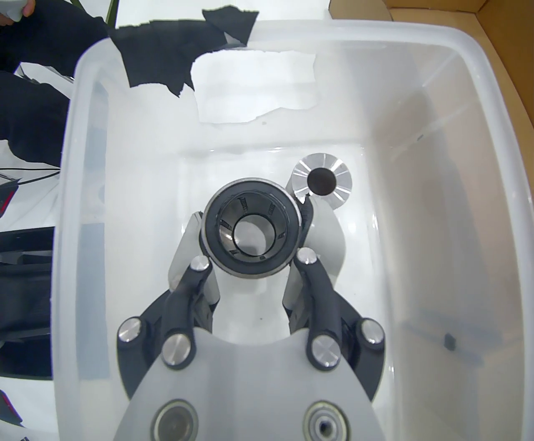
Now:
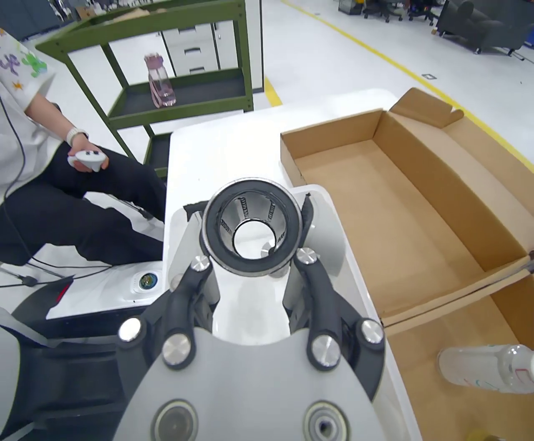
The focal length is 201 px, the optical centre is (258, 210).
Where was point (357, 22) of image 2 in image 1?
out of view
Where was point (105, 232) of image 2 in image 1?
[39, 121]
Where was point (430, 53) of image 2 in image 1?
out of view
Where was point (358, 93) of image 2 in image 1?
out of view
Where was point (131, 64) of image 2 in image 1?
out of view
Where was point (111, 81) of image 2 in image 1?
out of view
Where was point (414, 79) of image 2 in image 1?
out of view
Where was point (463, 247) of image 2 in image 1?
out of view
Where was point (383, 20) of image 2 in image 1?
out of view
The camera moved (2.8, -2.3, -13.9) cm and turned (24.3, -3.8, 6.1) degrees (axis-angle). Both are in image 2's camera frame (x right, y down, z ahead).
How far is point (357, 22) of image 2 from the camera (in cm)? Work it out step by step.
Match in image 1: out of view, so can't triangulate
Estimated depth ≈ 270.3 cm
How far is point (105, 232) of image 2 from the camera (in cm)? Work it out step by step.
Match in image 1: (39, 121)
Lens distortion: too large to triangulate
Estimated depth ≈ 53.5 cm
